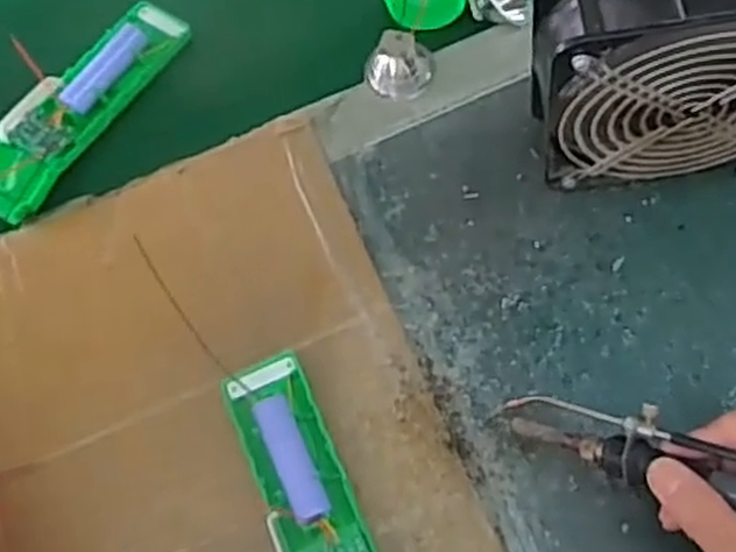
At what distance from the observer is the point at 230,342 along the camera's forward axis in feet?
1.652

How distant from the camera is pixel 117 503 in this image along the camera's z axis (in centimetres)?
48.0

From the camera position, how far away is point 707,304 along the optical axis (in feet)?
1.558

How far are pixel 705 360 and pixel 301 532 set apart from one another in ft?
0.727

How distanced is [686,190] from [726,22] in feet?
0.445

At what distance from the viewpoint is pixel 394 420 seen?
1.550 feet

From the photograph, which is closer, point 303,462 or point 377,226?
point 303,462

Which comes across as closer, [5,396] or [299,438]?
[299,438]

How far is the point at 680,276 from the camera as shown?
483 millimetres

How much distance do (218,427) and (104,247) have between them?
12.8cm

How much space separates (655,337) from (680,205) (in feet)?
0.265

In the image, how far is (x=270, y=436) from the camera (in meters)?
0.454

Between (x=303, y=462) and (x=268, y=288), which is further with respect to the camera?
(x=268, y=288)

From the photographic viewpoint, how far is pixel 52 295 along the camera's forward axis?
0.530 metres

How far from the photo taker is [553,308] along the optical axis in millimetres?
490

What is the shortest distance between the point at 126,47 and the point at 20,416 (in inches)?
8.82

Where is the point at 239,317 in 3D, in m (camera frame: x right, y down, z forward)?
(-0.068, 0.022, 0.508)

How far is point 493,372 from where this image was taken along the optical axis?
0.481 metres

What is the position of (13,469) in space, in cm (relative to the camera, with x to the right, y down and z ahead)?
(-17.8, 9.8, 49.4)

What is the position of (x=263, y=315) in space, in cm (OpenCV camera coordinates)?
(-5.5, 2.1, 50.7)

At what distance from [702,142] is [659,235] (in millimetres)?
58
